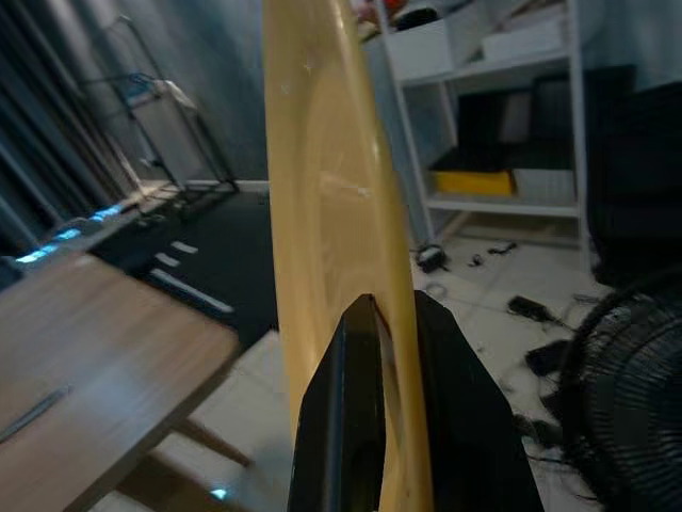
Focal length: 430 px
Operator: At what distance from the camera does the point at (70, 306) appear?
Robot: About 53.9 cm.
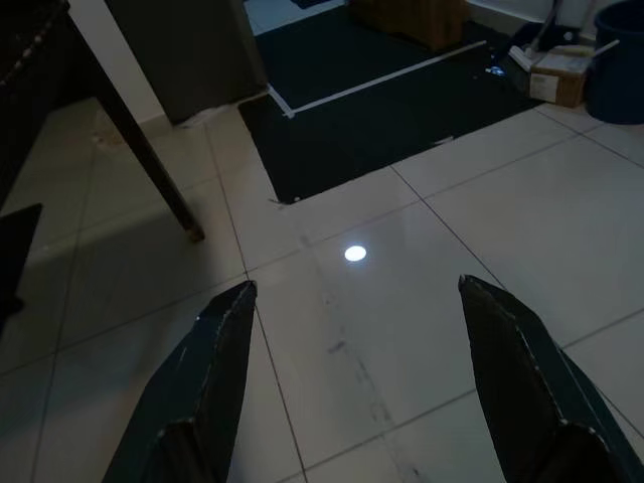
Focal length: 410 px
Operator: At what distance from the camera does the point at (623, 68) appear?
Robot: About 106.5 cm.
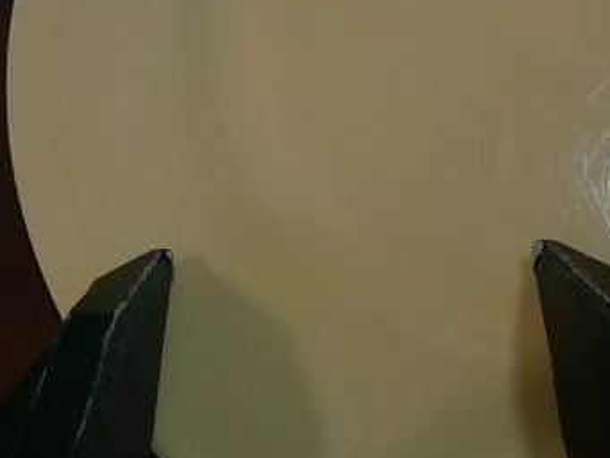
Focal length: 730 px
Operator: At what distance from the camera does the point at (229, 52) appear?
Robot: About 13.2 cm.
